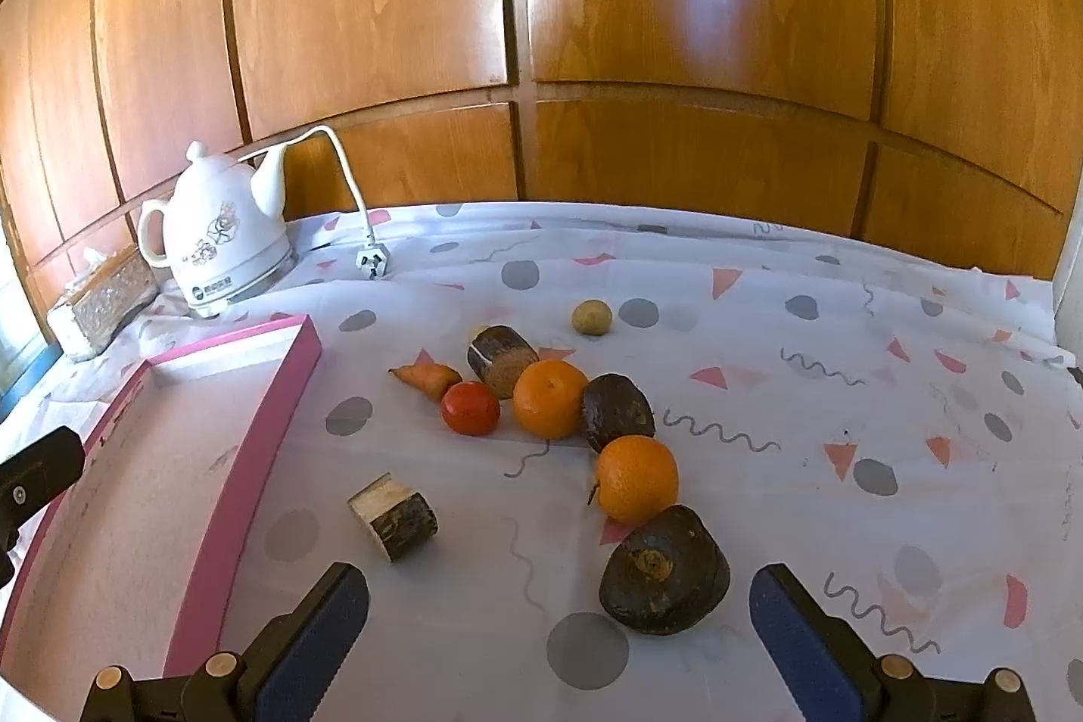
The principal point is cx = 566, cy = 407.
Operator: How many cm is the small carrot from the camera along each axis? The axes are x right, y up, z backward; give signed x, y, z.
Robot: (-6.7, 2.6, -25.5)
